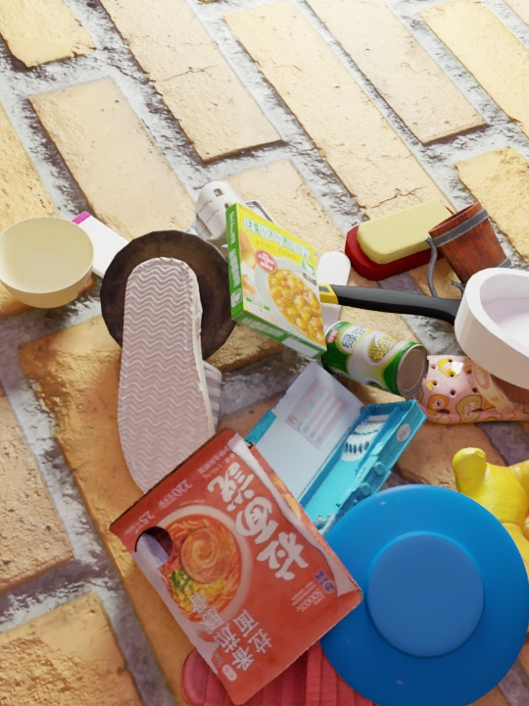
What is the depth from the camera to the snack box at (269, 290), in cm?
107.5
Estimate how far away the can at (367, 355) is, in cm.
108.0
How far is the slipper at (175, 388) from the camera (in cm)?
101.5
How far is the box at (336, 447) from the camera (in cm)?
101.2
